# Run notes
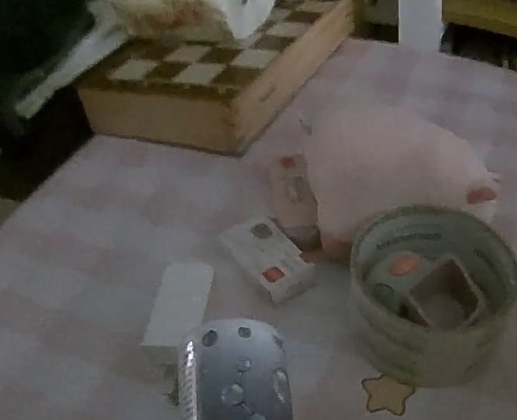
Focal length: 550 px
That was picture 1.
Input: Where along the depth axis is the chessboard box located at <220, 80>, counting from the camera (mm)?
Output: Around 391 mm.
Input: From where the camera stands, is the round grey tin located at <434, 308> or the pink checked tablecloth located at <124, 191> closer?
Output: The round grey tin.
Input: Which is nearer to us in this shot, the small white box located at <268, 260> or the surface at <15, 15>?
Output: The small white box located at <268, 260>.
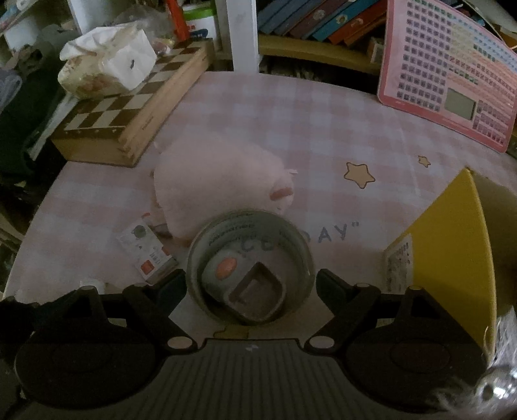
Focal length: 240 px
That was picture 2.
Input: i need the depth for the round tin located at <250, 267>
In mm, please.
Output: Around 146 mm.
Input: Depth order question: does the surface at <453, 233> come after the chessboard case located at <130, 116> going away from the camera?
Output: Nope.
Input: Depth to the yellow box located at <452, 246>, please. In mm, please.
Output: Around 94 mm.
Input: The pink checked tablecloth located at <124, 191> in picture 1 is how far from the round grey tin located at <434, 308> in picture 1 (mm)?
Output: Around 236 mm.
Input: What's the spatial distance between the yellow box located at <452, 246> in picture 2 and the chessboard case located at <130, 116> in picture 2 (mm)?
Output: Around 303 mm.
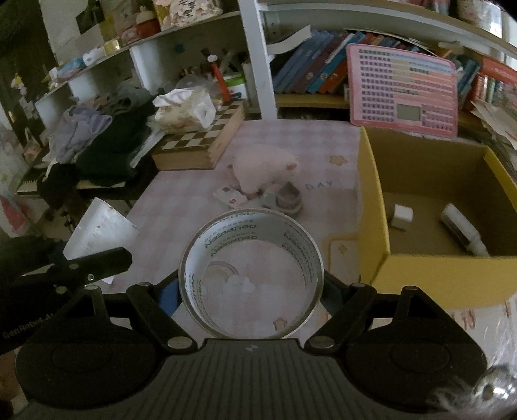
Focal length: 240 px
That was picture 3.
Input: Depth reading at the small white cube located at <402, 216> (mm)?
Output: Around 287 mm.
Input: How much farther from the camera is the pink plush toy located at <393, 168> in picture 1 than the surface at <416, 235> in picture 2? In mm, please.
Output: 140 mm.
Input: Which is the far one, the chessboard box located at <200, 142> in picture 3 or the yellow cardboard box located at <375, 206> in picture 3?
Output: The chessboard box.
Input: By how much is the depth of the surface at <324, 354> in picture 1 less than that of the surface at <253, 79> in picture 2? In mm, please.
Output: 66 mm.
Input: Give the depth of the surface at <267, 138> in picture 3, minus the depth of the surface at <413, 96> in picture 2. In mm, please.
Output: 260 mm.
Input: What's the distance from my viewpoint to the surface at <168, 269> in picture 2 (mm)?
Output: Around 187 mm.
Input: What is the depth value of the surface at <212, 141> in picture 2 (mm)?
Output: Around 166 mm.
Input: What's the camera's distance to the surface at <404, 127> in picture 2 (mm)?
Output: Around 274 mm.
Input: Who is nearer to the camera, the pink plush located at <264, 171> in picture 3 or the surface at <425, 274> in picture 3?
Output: The surface at <425, 274> in picture 3.
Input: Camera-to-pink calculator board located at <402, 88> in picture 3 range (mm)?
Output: Around 447 mm.
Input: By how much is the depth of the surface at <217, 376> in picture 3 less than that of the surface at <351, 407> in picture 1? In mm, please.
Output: 198 mm.
